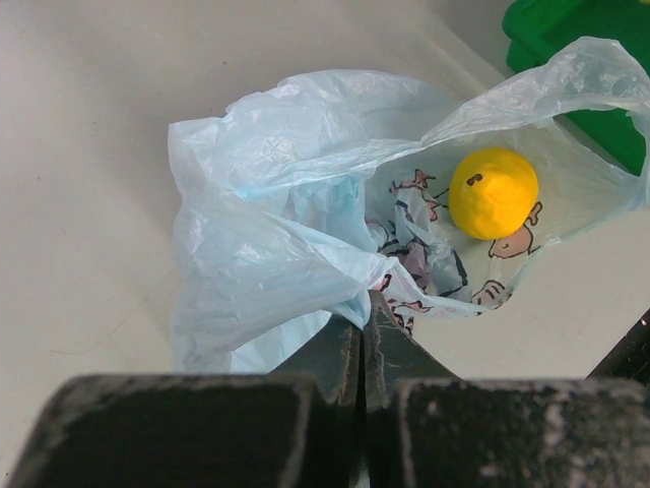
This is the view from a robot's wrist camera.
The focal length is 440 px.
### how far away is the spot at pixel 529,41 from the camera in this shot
366 millimetres.

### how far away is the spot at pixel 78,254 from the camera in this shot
432 millimetres.

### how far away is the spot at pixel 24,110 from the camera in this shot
487 millimetres.

